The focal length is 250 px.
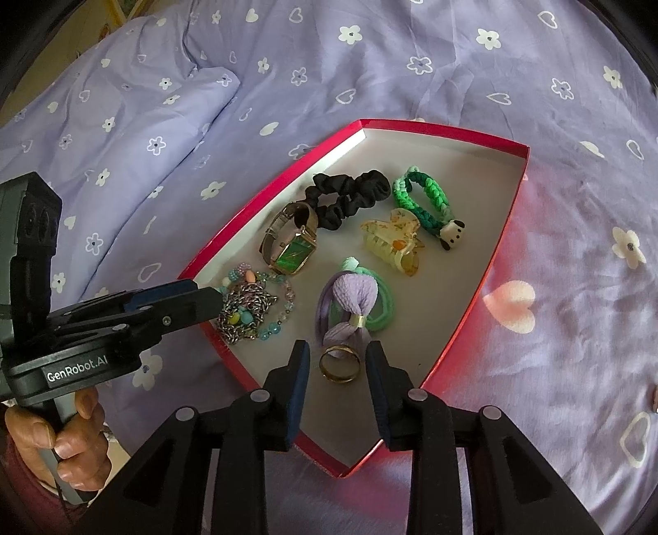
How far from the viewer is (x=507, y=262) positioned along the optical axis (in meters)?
0.14

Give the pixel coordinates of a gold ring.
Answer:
(341, 364)

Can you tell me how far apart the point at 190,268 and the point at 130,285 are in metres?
0.15

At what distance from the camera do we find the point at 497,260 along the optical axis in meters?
0.14

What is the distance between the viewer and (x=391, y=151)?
9.91 inches

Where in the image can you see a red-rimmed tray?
[502, 220]

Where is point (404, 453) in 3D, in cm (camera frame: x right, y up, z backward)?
(3.4, -8.2, -9.8)

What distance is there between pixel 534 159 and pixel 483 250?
14.9cm

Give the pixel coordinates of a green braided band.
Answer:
(423, 197)

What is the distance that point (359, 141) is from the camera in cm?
28.4

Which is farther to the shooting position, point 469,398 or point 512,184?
point 512,184

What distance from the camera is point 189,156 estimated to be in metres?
0.46

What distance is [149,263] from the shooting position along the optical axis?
273 millimetres

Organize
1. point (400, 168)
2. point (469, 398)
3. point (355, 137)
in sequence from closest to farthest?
point (469, 398) < point (400, 168) < point (355, 137)

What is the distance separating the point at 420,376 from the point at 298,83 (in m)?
0.53

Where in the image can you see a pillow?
[123, 115]

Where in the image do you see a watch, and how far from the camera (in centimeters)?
(294, 246), 18.3 centimeters

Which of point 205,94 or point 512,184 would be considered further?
point 205,94

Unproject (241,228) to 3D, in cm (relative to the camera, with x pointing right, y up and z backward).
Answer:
(-9.1, 5.3, -23.3)

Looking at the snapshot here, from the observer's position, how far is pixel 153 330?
0.10 metres

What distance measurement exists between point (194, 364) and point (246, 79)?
2.133ft

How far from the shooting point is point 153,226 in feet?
1.09

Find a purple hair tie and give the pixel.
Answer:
(350, 304)
